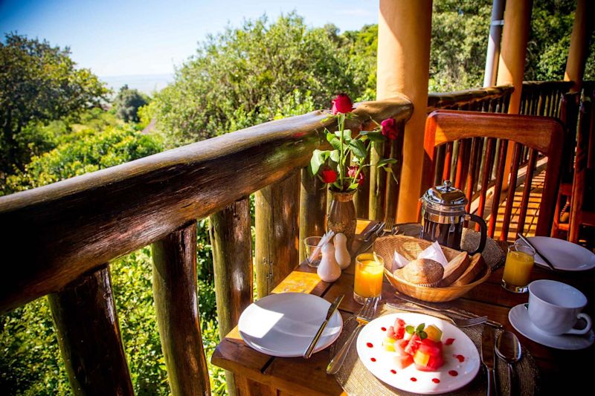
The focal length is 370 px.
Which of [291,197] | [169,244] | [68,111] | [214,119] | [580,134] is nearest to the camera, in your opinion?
[169,244]

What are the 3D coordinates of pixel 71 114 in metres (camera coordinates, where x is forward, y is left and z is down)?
(18.02, 10.91, -4.05)

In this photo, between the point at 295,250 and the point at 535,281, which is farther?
the point at 295,250

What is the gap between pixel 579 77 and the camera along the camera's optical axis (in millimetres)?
5773

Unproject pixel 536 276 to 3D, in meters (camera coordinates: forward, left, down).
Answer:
(1.18, -0.75, 0.25)

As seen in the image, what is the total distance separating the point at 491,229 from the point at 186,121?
8.09 metres

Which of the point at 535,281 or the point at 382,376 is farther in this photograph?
the point at 535,281

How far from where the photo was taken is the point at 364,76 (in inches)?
390

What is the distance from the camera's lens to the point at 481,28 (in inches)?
516

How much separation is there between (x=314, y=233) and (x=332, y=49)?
832 cm

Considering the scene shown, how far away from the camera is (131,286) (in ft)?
12.8

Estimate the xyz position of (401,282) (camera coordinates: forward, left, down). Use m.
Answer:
(1.04, -0.29, 0.24)

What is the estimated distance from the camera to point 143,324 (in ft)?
11.9

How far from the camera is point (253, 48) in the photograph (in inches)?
332

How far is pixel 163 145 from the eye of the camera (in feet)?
30.5

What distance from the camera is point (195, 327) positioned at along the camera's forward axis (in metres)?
1.06

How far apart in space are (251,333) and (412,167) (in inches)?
71.0

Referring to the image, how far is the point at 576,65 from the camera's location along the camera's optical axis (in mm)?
5711

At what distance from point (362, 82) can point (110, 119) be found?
16.4m

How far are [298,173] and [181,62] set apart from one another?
27.6 feet

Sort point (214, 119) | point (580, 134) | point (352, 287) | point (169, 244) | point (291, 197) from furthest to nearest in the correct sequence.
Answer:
point (214, 119)
point (580, 134)
point (291, 197)
point (352, 287)
point (169, 244)

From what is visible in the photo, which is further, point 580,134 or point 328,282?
point 580,134

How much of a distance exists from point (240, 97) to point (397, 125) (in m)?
7.02
